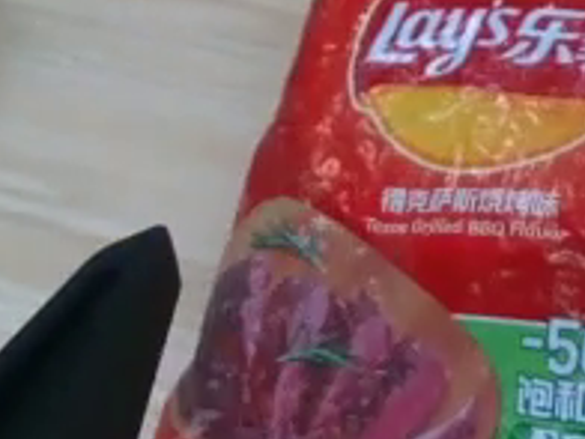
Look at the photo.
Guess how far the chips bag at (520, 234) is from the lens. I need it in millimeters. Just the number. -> 230
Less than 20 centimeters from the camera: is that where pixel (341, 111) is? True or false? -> false
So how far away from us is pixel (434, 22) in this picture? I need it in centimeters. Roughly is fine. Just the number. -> 27
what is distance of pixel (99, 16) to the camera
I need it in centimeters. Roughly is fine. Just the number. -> 42
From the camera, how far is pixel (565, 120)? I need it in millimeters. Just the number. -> 238
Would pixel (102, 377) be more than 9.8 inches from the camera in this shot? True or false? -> false
